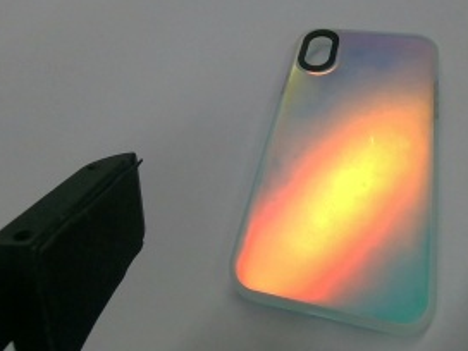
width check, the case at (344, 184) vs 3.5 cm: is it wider yes
